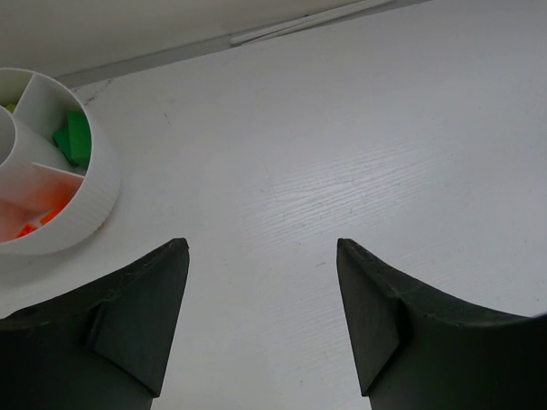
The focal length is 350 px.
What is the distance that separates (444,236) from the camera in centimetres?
38.5

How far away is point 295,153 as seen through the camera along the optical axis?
394mm

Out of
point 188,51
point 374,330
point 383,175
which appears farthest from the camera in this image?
point 188,51

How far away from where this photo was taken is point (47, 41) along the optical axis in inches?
14.46

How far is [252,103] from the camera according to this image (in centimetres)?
40.5

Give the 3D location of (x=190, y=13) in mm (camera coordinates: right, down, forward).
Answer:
(-96, -220, 405)

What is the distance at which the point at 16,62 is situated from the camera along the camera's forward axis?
37.8 centimetres

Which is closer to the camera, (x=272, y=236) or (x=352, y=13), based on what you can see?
(x=272, y=236)

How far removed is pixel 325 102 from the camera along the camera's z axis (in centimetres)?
41.4

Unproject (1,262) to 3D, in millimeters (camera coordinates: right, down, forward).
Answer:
(-263, 56, 338)

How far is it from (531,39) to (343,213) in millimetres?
361

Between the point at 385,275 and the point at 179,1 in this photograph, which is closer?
the point at 385,275

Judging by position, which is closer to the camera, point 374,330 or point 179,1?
point 374,330

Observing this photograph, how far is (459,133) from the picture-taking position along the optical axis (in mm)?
419

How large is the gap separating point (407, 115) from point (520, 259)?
20.5 cm

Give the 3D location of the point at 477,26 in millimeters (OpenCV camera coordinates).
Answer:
(269, -235, 462)

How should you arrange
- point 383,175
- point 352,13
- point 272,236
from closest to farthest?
point 272,236, point 383,175, point 352,13

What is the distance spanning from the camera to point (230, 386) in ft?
1.08

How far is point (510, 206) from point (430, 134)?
4.80 inches

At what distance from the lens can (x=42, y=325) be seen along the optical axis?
6.0cm

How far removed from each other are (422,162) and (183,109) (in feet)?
0.91

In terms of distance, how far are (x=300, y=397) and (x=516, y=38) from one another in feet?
1.70

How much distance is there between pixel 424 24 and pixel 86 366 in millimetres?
523
